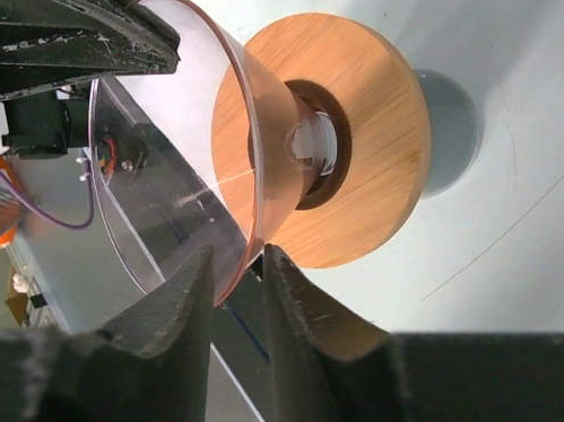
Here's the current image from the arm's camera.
Input: Estimate the distance between the fingertips and the funnel at (181, 122).
Output: around 98 millimeters
